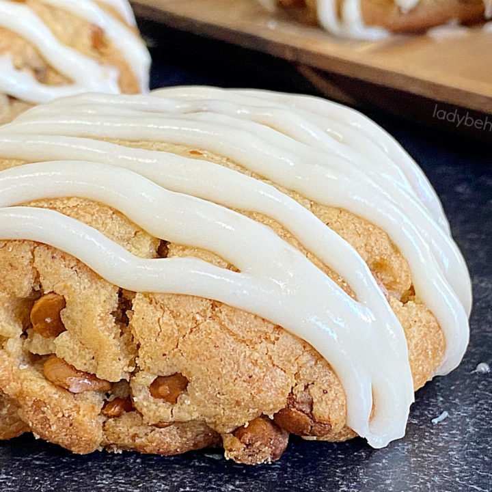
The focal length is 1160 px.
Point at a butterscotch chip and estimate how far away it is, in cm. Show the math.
Pixel: (73, 377)
Endpoints: (43, 366), (109, 390)
Span in pixels = √((109 - 43)² + (390 - 366)²) = 70 px
True span ≈ 1.1 cm
Depth = focal length · true span / span in pixels = 1160 · 1.1 / 70 = 18.2 cm
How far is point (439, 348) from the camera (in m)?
0.19
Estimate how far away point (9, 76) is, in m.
0.23
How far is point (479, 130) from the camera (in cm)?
27.0
